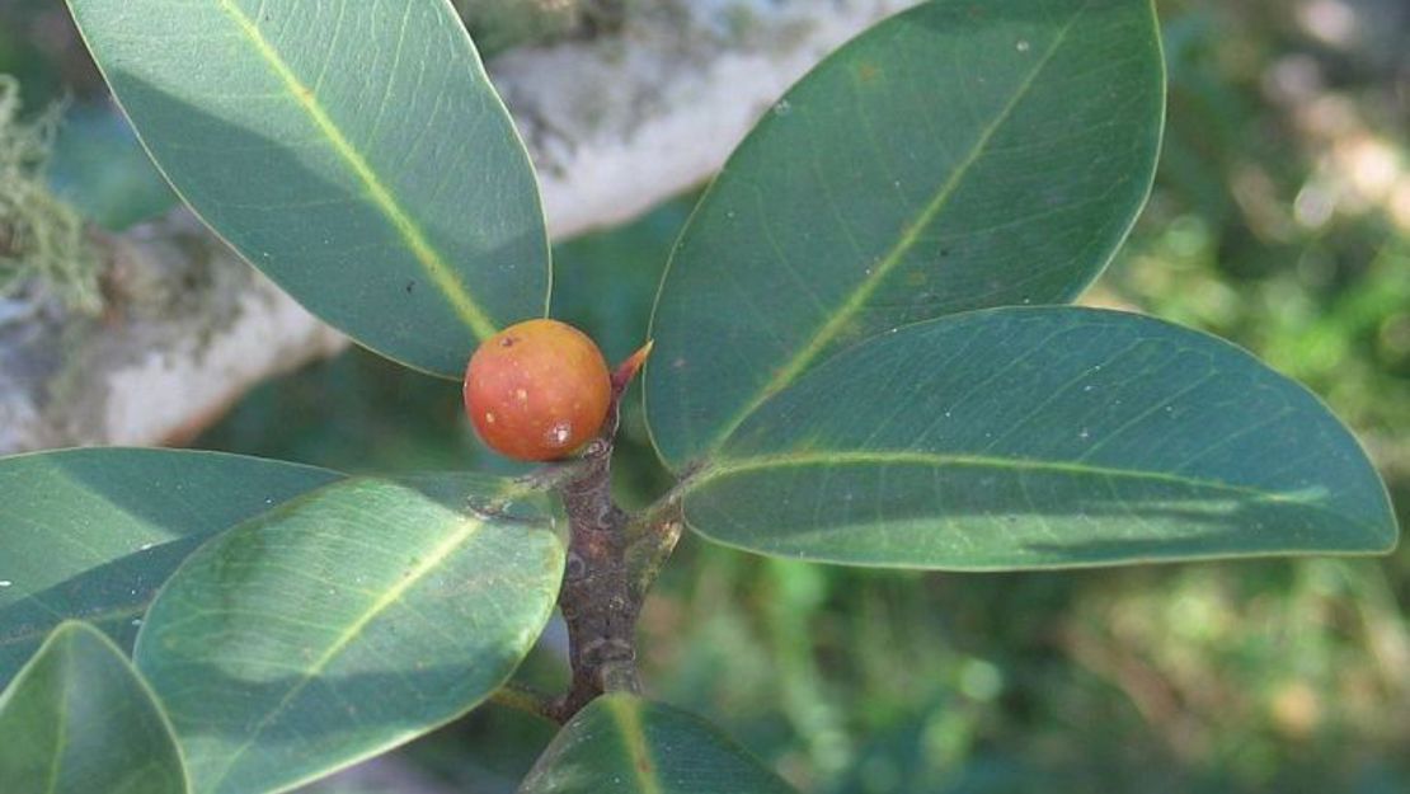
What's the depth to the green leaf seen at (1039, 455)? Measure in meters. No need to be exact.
0.17m

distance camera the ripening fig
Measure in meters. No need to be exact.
0.18m

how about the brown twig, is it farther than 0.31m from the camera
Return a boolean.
False

